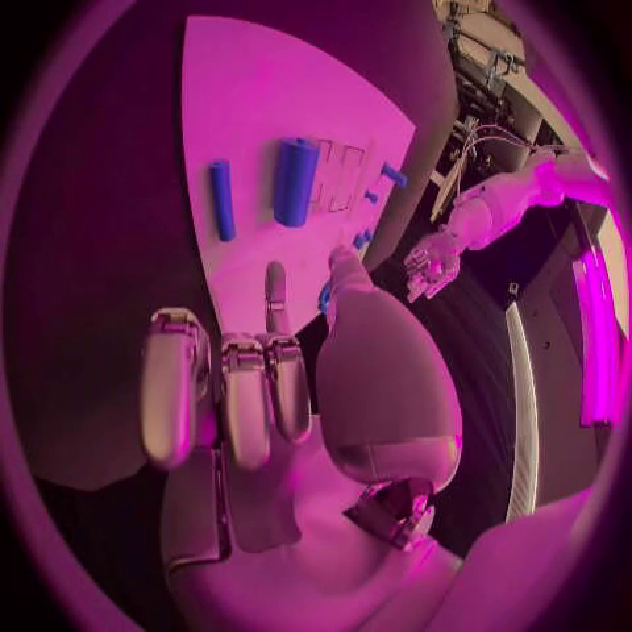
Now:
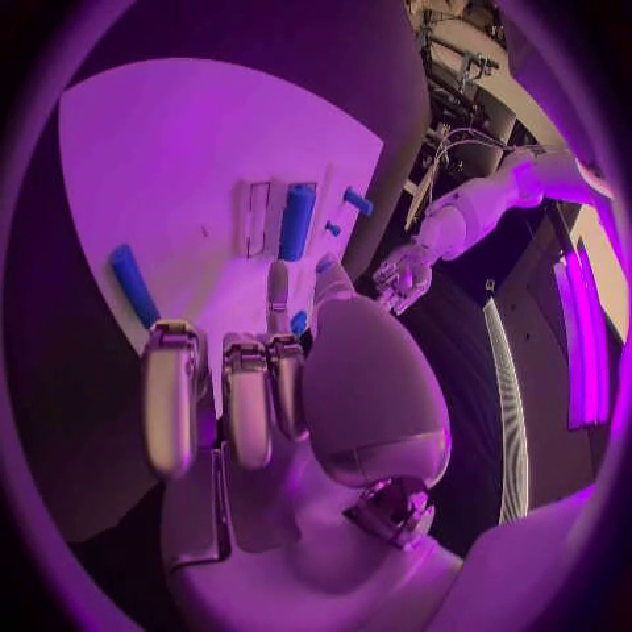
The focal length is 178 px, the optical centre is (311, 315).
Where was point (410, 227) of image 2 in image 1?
[436, 218]
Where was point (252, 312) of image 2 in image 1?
[297, 260]
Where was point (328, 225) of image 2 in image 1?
[367, 193]
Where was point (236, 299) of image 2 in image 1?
[288, 241]
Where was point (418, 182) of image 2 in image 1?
[445, 173]
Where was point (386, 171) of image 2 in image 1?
[416, 155]
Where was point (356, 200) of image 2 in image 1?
[391, 174]
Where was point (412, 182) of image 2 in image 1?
[439, 173]
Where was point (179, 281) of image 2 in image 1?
[248, 207]
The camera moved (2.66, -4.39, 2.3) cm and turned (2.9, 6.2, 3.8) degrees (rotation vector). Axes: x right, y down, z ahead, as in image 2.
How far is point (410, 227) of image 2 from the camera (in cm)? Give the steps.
In image 1: (436, 218)
Lens distortion: too large to triangulate
Depth by eye: about 143.9 cm
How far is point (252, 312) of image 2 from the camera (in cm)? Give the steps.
In image 1: (297, 260)
Lens distortion: too large to triangulate
Depth by eye: about 21.8 cm
